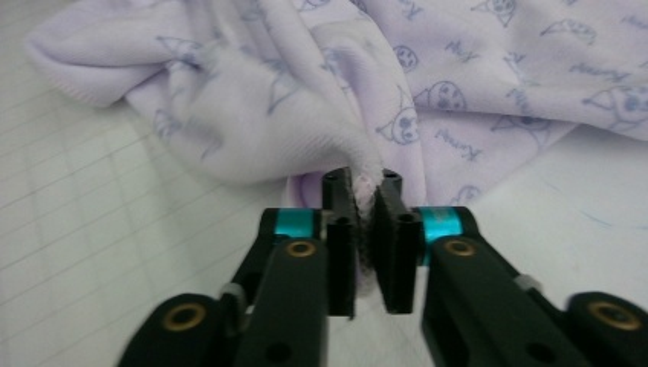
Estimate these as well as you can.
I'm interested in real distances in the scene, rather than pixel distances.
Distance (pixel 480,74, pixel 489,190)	2.6 in
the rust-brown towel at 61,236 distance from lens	not in this picture
